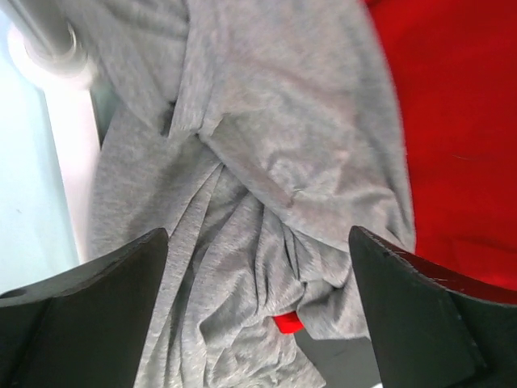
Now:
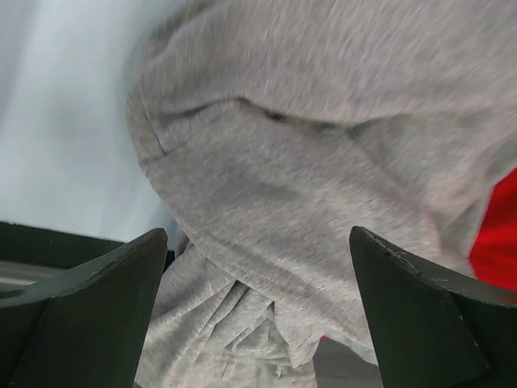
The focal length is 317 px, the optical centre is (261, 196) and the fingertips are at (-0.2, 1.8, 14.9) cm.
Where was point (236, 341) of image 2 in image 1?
[208, 379]
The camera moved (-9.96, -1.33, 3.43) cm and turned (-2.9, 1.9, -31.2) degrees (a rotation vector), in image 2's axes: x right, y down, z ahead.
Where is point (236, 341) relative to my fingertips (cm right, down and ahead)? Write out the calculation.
Match in image 1: (208, 379)
Lens distortion: small
With the camera's turn undone = (208, 379) rotated by (2.9, -1.9, 31.2) degrees = (117, 305)
Parallax in x = 117 - 236 = -119 px
Pixels from centre = 117 - 261 = -144 px
Depth = (focal length * move right - pixels from centre * move ahead) / parallax = (317 * (-9.96) - (-144) * 3.43) / (-119) = (-3157.32 - (-493.92)) / (-119) = -2663.4 / (-119) = 22.4 cm
Right of the camera = (x - centre x) * depth / focal length = (236 - 261) * 22.4 / 317 = -1.8 cm
Down from the camera = (y - centre y) * depth / focal length = (341 - 196) * 22.4 / 317 = 10.2 cm
From the fingertips = (right, down, depth) - fingertips = (-1.8, 10.2, 22.4) - (-0.2, 1.8, 14.9) = (-1.6, 8.4, 7.5) cm
Would closing now pinch that exact spot? no
